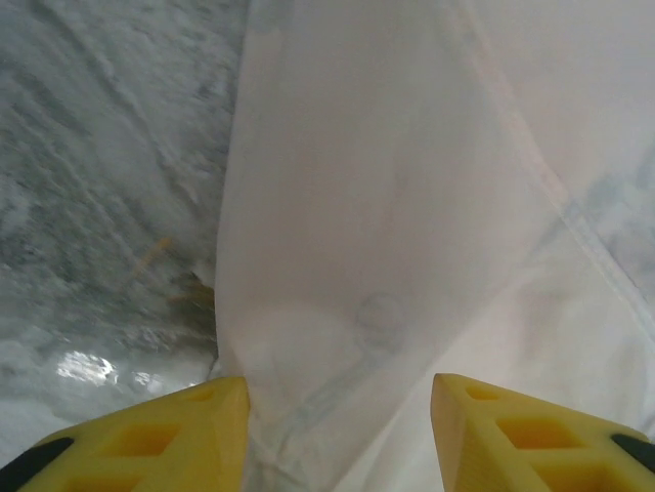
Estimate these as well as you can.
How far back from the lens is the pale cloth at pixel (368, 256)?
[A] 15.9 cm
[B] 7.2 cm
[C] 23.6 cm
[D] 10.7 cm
D

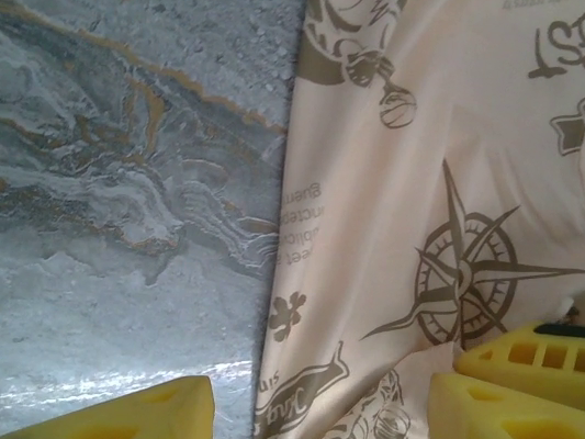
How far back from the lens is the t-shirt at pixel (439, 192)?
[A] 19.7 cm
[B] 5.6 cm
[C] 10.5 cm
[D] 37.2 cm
A

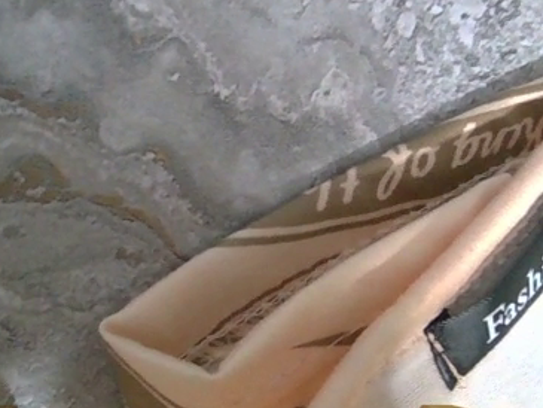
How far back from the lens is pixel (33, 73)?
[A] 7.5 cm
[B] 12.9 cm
A

